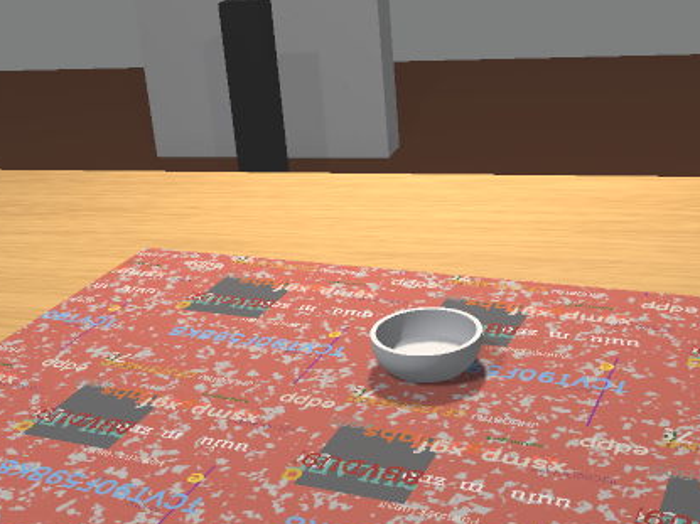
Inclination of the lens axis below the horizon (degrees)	22
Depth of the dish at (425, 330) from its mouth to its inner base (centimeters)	1.5
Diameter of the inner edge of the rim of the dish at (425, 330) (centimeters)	5.3
